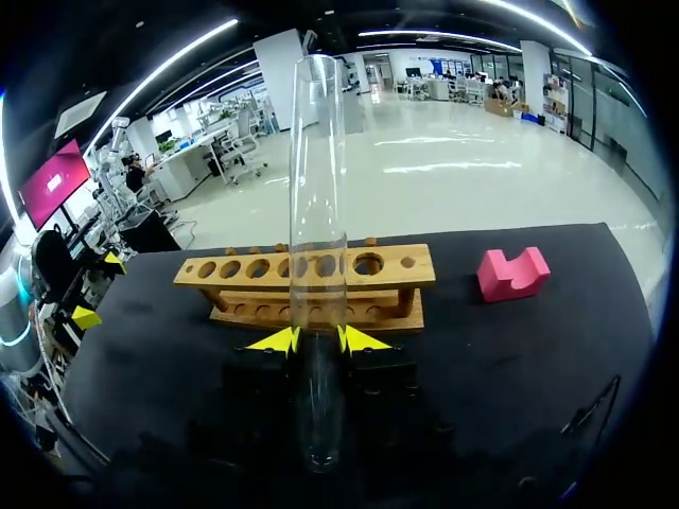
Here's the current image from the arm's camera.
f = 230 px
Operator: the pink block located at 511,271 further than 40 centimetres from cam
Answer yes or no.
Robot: no
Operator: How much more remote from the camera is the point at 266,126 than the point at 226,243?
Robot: 269 centimetres
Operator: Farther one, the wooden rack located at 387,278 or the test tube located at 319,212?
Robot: the wooden rack
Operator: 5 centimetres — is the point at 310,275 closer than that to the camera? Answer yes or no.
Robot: no
